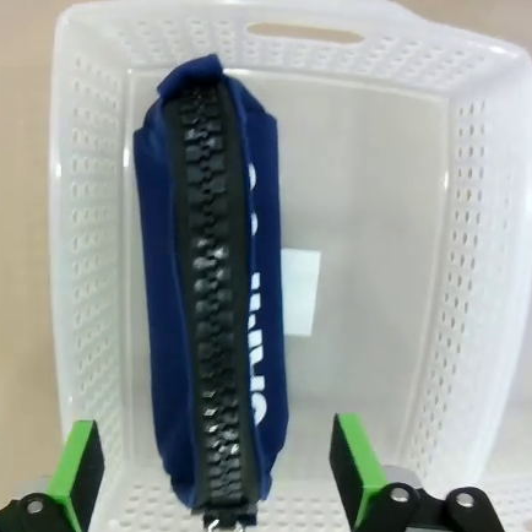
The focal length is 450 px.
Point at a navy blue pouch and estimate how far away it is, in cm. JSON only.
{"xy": [205, 146], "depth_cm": 15.3}
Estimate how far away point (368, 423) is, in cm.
27.0
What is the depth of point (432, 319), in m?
0.247
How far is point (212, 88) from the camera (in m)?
0.161
